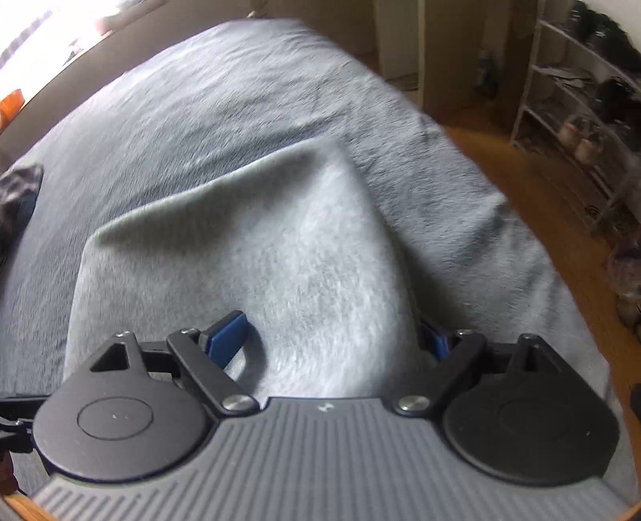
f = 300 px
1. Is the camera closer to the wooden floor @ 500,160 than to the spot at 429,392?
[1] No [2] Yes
[1]
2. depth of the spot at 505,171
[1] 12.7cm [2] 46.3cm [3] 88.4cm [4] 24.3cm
[3]
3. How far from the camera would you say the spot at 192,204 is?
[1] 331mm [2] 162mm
[2]
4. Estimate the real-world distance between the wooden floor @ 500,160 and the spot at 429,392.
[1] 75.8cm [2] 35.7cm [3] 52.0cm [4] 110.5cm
[4]
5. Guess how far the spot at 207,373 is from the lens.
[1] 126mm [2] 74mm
[2]
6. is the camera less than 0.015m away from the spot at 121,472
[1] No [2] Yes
[1]
